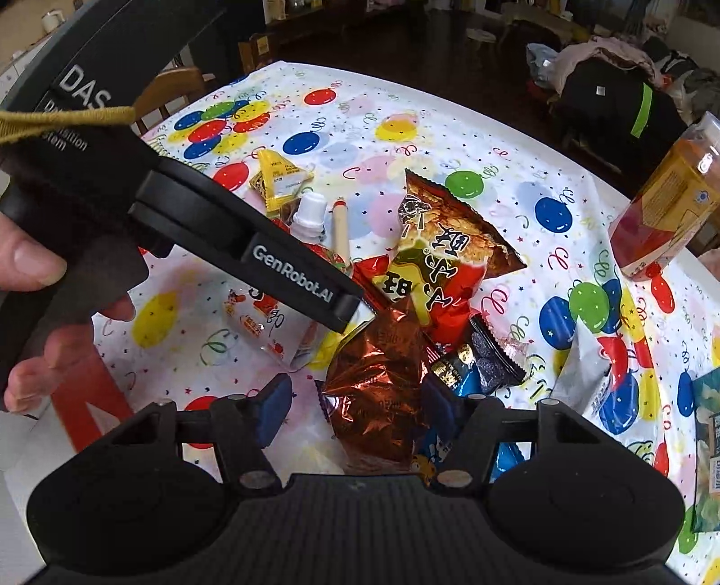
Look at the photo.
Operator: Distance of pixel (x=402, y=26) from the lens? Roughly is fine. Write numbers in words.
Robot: Two hundred forty-four centimetres.
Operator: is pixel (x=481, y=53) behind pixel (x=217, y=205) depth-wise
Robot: Yep.
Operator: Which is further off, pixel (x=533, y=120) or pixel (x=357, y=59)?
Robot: Pixel (x=357, y=59).
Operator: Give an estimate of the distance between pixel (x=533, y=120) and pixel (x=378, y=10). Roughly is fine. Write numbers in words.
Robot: Two hundred twelve centimetres.
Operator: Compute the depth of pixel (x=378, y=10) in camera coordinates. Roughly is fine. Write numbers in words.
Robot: Two hundred thirty-nine centimetres.
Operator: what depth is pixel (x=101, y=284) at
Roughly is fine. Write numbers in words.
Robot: Ten centimetres.
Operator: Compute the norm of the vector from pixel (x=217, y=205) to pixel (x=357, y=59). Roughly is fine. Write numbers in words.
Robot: Two hundred fifty-three centimetres.
